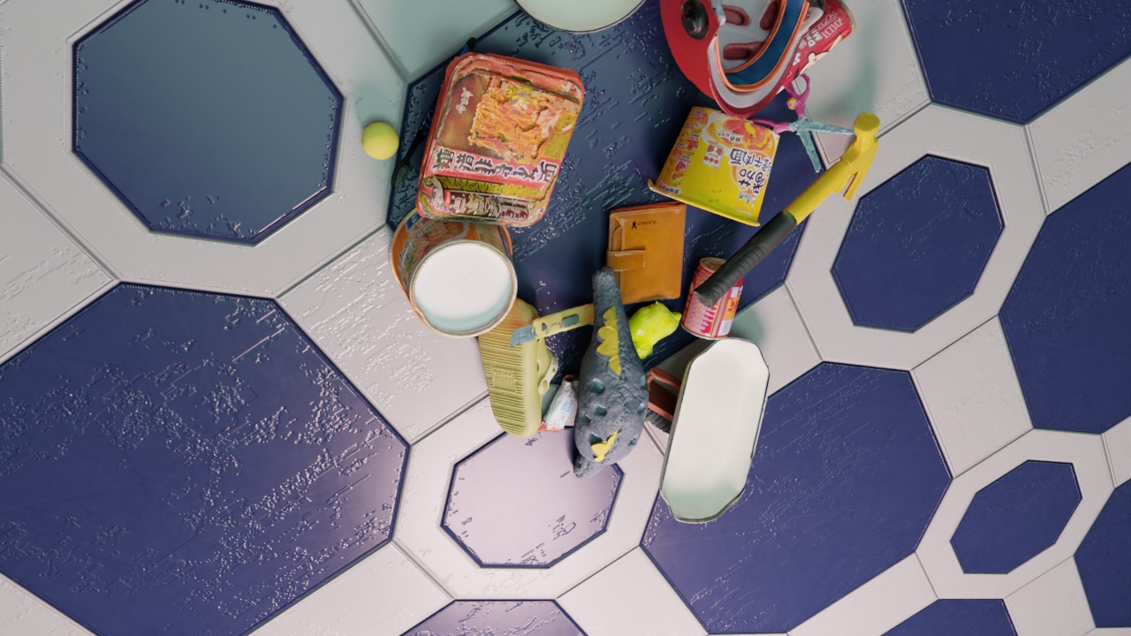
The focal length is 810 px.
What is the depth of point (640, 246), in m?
1.02
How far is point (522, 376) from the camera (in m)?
1.01
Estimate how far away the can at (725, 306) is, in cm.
107.5
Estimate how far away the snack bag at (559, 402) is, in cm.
111.5
